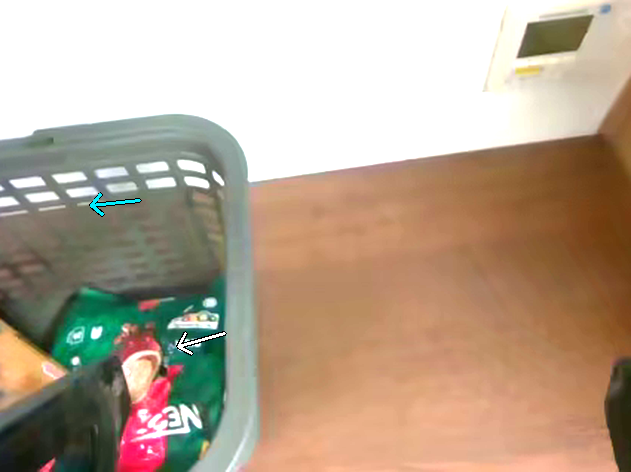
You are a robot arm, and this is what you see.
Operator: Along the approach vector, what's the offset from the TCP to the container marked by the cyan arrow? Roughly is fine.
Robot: 34cm
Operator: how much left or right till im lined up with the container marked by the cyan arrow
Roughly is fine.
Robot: 27cm to the left
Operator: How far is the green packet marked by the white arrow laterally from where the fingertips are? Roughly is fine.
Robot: 18cm to the left
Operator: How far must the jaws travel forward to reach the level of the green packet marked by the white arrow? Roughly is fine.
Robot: 29cm
